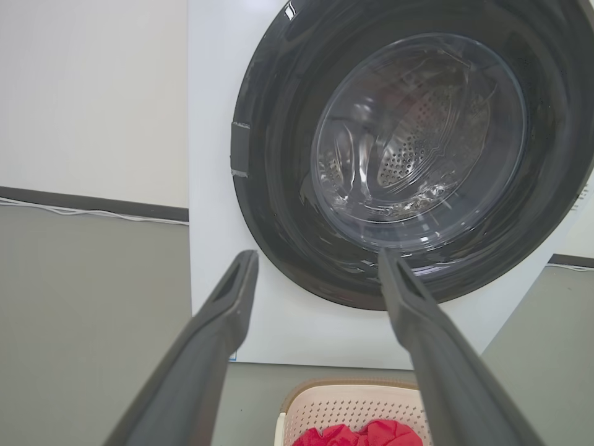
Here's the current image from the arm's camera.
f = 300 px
> The surface at (500, 24) is how far from the camera? Measure in meters.
0.331 metres
> How much is the distance from the surface at (500, 24) to the surface at (593, 416)? Measure in meters.
0.866 metres
> Measure the surface at (218, 135) to the surface at (93, 339), straight line. Measure in meters.
0.534 metres
> Judging from the image, how far is the surface at (306, 308) from the surface at (330, 172)? Measure in meters.
0.244 metres
> How far is the surface at (93, 339) from me, looking through this camera? Measure in meters.
0.639 metres
> Would you say the surface at (218, 135) sits under 0.7 metres away from the camera? Answer yes or no.
yes
> Distance of the surface at (593, 416) from the lens? Measure in meters.
0.602 metres
> Looking at this photo, what's the depth of the surface at (306, 308)? Measure in meters.
0.530 metres
